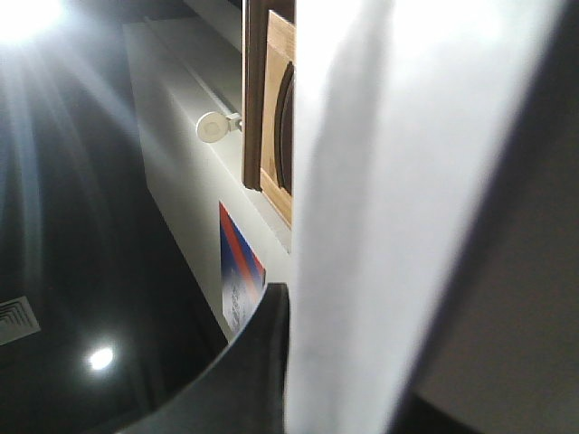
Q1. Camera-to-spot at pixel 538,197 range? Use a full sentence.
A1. The spot at pixel 538,197 appears at a camera distance of 120 millimetres.

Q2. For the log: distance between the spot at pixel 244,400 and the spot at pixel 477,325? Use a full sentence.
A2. The spot at pixel 244,400 and the spot at pixel 477,325 sit about 98 millimetres from each other.

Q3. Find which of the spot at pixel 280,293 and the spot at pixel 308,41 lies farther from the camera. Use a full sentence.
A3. Depth comparison of the spot at pixel 280,293 and the spot at pixel 308,41: the farther is the spot at pixel 280,293.

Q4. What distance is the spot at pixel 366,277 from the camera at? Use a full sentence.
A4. The spot at pixel 366,277 appears at a camera distance of 78 millimetres.

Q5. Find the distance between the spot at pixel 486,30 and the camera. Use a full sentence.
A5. Relative to the camera, the spot at pixel 486,30 sits at a depth of 52 millimetres.

